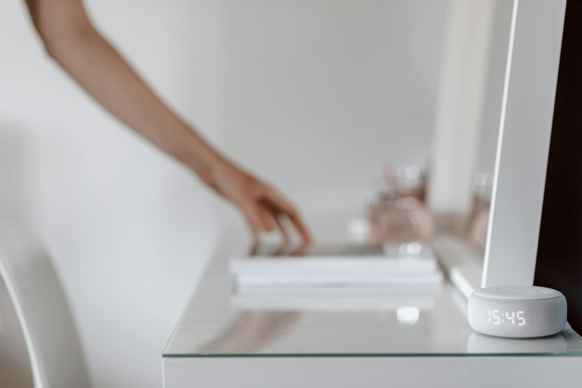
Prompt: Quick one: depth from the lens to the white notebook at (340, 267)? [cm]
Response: 119.4 cm

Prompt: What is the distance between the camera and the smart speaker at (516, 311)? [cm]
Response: 91.8 cm

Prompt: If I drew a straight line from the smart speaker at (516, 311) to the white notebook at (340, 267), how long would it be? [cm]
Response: 32.2 cm

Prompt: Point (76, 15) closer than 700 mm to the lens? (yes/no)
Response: no

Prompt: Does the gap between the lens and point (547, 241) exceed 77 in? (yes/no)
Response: no

